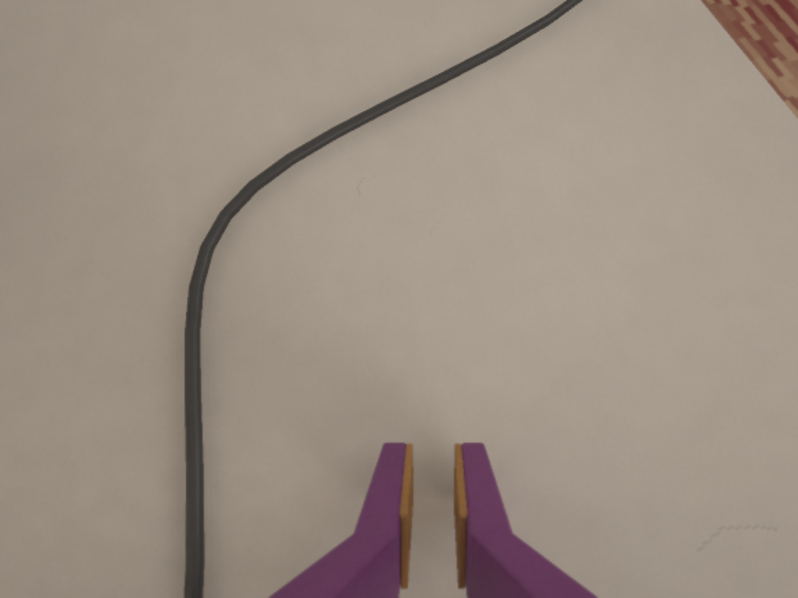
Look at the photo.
- hmm, the surface at (734, 317)... left of my hand or right?
- right
- Is the tool tip closer to the surface at (759, 429) or the surface at (385, 421)?
- the surface at (385, 421)
- Report the distance the surface at (734, 317) lies ahead of the fingertips along the gripper's heading.
- roughly 2.7 centimetres
